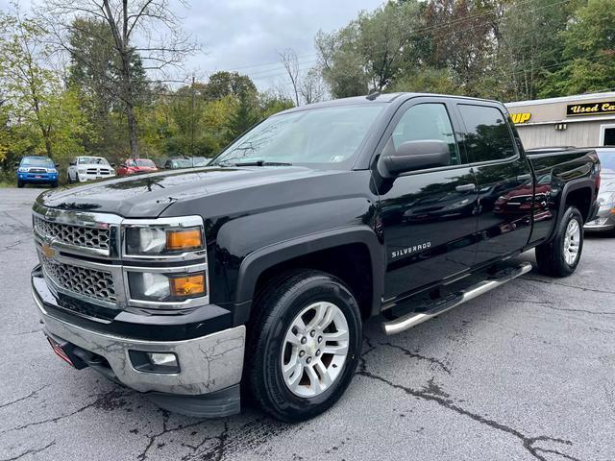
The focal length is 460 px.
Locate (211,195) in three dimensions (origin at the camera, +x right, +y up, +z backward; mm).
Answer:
(-468, 172, -2246)

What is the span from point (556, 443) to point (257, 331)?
1660 millimetres

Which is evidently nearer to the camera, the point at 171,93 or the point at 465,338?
the point at 465,338

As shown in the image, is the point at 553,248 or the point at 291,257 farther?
the point at 553,248

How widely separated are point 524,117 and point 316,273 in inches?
948

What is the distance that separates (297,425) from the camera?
8.56 feet

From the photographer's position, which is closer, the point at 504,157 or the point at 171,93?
the point at 504,157

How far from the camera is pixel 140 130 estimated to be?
37.7 meters

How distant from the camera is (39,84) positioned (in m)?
26.1

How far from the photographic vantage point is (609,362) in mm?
3268

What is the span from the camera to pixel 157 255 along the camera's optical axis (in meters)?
2.09

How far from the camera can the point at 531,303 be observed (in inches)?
179

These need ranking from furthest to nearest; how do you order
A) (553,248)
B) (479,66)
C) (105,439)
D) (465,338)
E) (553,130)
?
1. (479,66)
2. (553,130)
3. (553,248)
4. (465,338)
5. (105,439)

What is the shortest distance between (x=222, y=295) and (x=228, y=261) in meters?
0.16

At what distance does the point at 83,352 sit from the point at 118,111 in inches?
1498

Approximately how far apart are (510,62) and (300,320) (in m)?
39.2

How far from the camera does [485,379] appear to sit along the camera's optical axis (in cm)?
307

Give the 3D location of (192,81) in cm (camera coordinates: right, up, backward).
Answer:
(-600, 781, -2398)

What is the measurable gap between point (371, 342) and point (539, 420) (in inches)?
55.7

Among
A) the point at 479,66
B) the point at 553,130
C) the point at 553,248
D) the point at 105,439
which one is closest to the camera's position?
the point at 105,439

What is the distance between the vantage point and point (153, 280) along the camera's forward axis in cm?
213

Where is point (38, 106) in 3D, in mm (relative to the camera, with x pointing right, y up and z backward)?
(-15596, 7226, -26656)

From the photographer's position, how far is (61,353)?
263 cm
